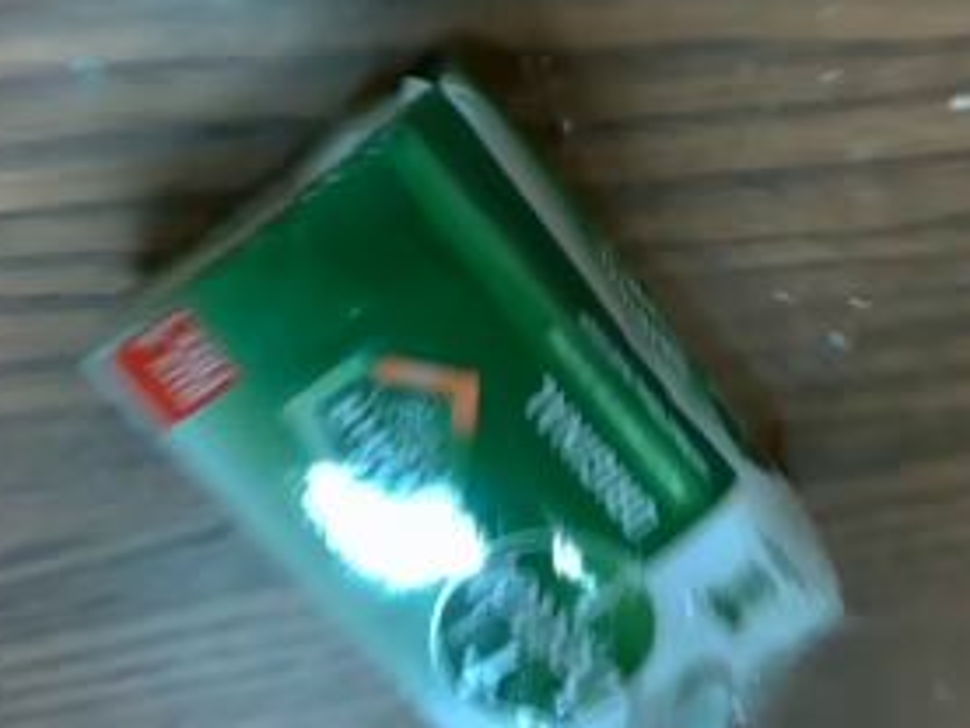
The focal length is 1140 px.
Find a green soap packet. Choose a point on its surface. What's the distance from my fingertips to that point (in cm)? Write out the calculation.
Where the fingertips would meet: pixel (495, 650), depth ≈ 9.5 cm
Green soap packet: pixel (404, 365), depth ≈ 12.8 cm
Forward = object depth - fingertip depth = 12.8 - 9.5 = 3.3 cm
Right of the fingertips ≈ -1.0 cm
Down from the fingertips ≈ -2.0 cm
Straight-line distance = sqrt(forward^2 + right^2 + down^2) = sqrt(3.3^2 + (-1.0)^2 + (-2.0)^2) = 4.0 cm
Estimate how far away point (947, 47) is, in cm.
14.9
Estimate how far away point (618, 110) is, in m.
0.149
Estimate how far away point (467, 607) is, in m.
0.137
